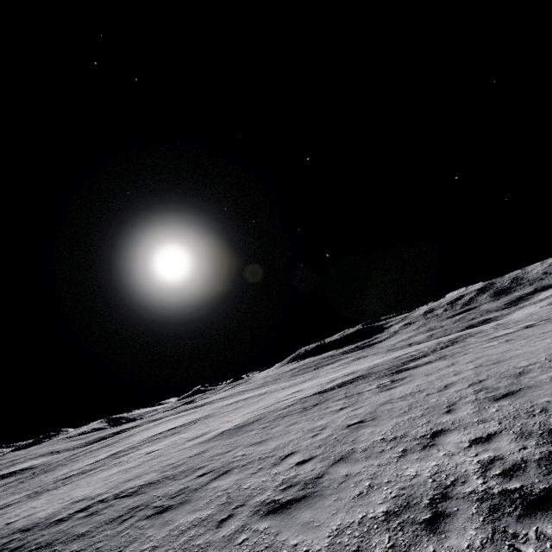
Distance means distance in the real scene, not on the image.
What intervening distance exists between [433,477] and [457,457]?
69 centimetres

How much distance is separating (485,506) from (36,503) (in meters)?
22.0

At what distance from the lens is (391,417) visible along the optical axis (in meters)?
8.14

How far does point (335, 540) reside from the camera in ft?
12.9

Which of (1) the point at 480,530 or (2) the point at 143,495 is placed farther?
(2) the point at 143,495

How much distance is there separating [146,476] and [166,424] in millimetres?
31130

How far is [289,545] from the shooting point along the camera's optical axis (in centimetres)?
418

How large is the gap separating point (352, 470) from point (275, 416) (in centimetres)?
1070

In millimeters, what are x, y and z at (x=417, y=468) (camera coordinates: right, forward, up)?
(2523, 4938, -3449)

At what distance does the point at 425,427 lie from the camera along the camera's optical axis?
655 cm

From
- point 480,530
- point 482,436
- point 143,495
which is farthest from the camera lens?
point 143,495

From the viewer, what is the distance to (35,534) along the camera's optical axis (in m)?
9.45

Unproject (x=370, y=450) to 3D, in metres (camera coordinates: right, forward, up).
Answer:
(2.18, 6.38, -4.03)

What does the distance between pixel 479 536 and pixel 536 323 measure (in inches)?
733

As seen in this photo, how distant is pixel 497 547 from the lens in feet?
9.68

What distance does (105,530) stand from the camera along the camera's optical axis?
748 cm

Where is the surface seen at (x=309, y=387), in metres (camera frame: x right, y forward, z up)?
(2.91, 24.19, -9.79)

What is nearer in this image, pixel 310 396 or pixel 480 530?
pixel 480 530

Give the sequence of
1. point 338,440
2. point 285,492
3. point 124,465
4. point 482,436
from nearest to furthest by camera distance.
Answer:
point 482,436 → point 285,492 → point 338,440 → point 124,465

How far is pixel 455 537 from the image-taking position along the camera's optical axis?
128 inches

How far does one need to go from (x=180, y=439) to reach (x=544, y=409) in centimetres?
2131

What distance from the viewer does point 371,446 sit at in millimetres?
6594
